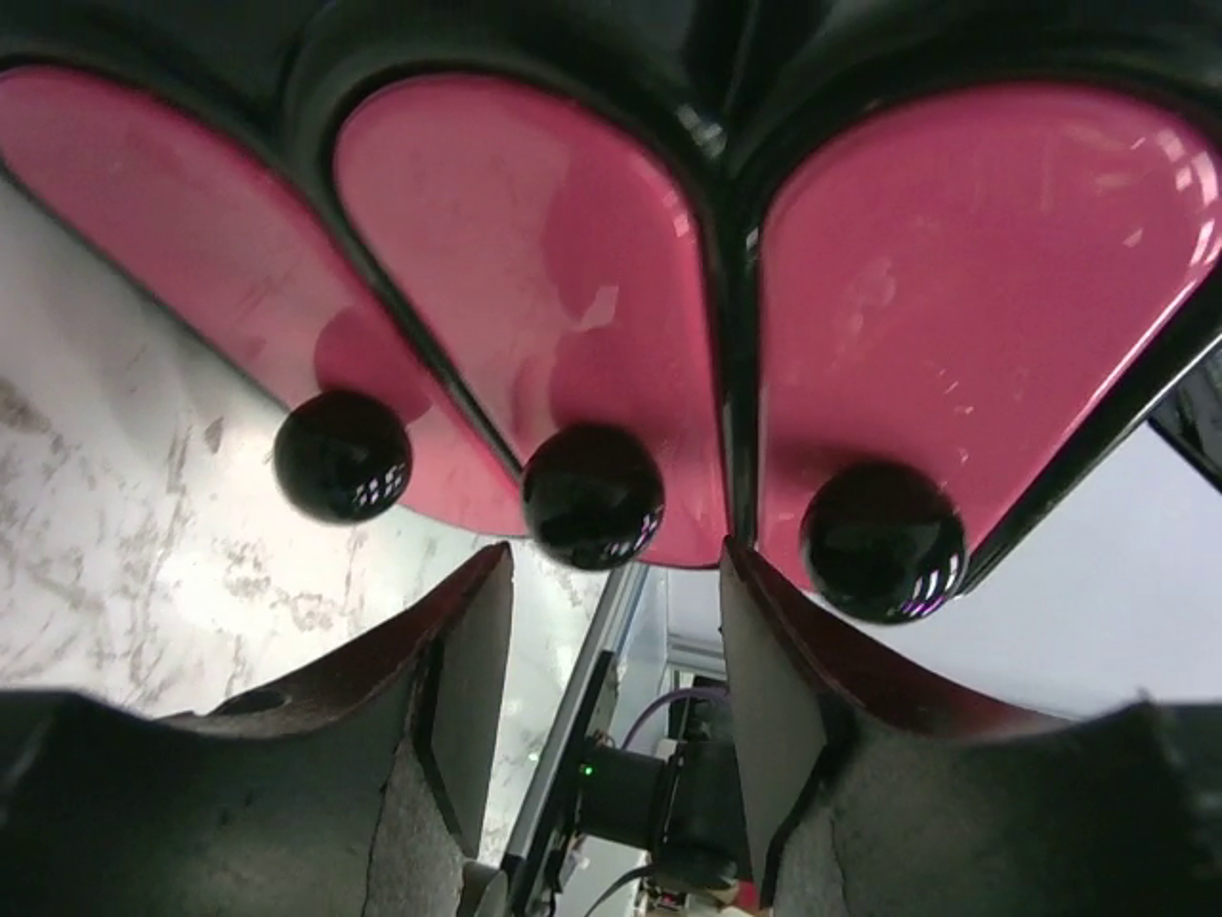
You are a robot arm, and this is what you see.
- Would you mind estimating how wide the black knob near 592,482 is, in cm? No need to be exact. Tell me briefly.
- Looks like 3 centimetres.
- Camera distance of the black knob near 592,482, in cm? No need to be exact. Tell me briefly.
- 15 centimetres or so.
